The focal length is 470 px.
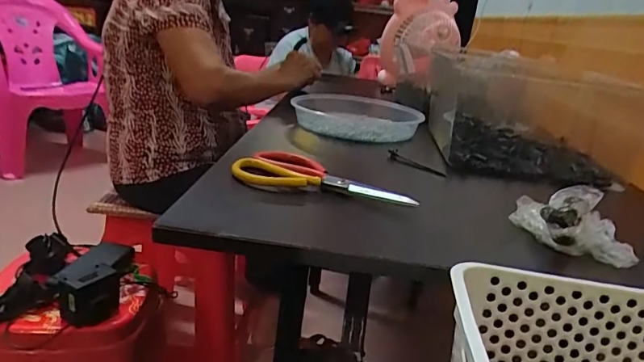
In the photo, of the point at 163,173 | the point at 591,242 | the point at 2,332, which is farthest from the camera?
the point at 163,173

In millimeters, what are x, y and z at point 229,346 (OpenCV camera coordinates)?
(-257, 459, 1299)

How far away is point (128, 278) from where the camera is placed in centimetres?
83.1

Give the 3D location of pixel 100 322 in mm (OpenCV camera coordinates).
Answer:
(-359, 229, 756)

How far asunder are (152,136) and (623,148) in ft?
3.161

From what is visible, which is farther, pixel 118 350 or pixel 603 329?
pixel 118 350

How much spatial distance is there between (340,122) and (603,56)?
1.216 m

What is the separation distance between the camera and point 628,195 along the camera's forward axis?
70.2 cm

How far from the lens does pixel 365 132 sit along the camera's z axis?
79.1 centimetres

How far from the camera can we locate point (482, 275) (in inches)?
15.54

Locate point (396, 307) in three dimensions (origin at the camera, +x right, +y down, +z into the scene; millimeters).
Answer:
(237, 401, 1484)

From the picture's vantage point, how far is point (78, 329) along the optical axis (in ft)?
2.396

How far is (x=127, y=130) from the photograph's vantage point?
965mm

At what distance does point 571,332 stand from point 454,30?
54.97 inches

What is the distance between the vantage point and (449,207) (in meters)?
0.672

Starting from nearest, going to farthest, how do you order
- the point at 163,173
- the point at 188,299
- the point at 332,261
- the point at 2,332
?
1. the point at 332,261
2. the point at 2,332
3. the point at 163,173
4. the point at 188,299

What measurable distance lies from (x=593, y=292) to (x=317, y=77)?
0.850 metres

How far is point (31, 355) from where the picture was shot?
71.3cm

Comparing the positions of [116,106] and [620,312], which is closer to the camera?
[620,312]

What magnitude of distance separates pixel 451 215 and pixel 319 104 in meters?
0.372

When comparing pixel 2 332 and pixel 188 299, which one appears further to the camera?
pixel 188 299

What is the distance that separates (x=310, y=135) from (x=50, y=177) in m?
1.886

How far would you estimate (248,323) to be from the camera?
1.309 metres
